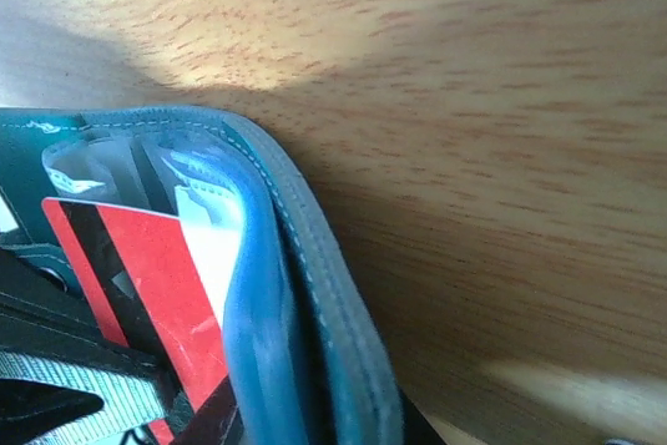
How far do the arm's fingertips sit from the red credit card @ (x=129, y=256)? 44 millimetres.
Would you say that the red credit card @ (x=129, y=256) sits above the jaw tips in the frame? Yes.
